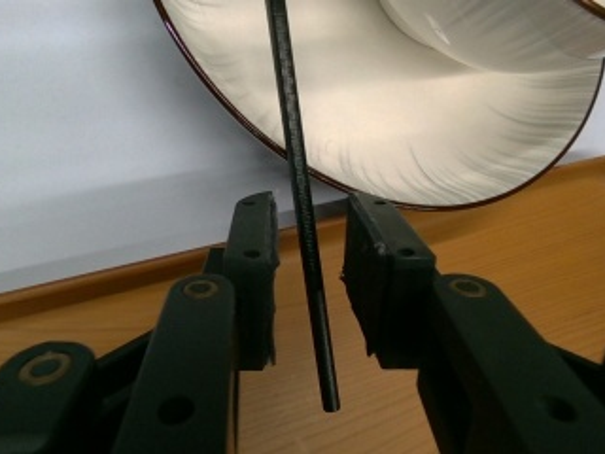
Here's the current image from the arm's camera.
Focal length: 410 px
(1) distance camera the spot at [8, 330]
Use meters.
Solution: It's 0.105 meters away.
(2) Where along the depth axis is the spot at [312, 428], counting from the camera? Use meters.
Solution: I'd estimate 0.134 meters.
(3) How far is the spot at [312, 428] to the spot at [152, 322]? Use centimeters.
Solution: Straight line: 6.2 centimeters.
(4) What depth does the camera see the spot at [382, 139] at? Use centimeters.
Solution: 15.2 centimeters.
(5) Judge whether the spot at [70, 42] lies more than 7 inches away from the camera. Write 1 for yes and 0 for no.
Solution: 0
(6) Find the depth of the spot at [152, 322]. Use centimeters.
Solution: 11.9 centimeters.
